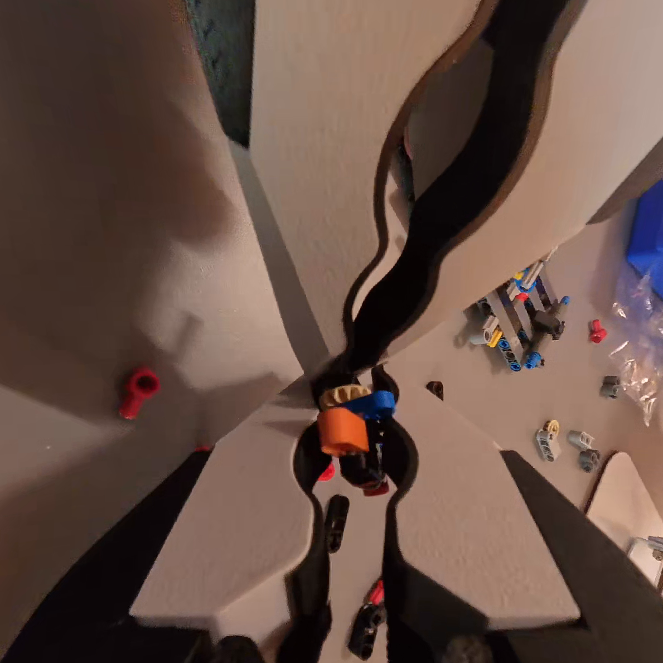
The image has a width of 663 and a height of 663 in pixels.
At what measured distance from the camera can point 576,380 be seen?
0.29m

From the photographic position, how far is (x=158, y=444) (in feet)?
0.46

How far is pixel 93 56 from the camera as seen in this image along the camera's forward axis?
0.14m

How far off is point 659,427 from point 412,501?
41.1 cm

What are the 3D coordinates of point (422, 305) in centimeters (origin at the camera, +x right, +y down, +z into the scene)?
(1.9, -0.4, 9.0)

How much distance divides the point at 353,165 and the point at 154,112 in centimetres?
10.3

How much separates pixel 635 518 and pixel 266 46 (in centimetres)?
43.0

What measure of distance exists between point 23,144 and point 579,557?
0.15 m

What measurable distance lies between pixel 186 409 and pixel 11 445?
0.05 m

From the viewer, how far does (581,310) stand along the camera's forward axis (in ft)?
0.96

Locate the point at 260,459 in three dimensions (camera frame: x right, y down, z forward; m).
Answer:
(-0.014, 0.027, 0.089)

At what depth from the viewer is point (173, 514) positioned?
0.08m

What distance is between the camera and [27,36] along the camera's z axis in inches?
5.16

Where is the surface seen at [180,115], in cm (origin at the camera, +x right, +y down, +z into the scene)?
(-4.4, -6.2, 15.1)

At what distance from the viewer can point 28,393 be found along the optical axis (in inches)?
4.80

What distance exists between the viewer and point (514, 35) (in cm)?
6.9

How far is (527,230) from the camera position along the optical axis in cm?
8.0
